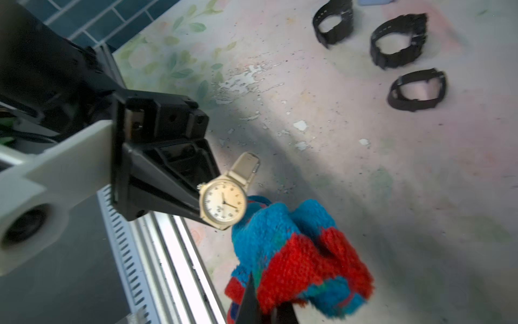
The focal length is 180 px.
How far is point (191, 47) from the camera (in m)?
0.42
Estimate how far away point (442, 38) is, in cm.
29.9
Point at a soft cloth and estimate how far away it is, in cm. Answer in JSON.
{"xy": [299, 257], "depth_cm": 6.9}
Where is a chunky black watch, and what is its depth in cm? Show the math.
Position in the image: (409, 24)
Edges: (396, 17), (403, 65)
Apparent span = √((403 - 396)² + (65 - 17)²) = 49 px
Real span ≈ 7.7 cm
Depth = focal length · real span / apparent span = 180 · 7.7 / 49 = 28.3 cm
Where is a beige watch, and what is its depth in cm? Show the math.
Position in the image: (224, 199)
Edges: (200, 216), (254, 177)
Apparent span = √((254 - 200)² + (216 - 177)²) = 67 px
Real span ≈ 4.8 cm
Depth = focal length · real span / apparent span = 180 · 4.8 / 67 = 12.9 cm
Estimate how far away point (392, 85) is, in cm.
27.6
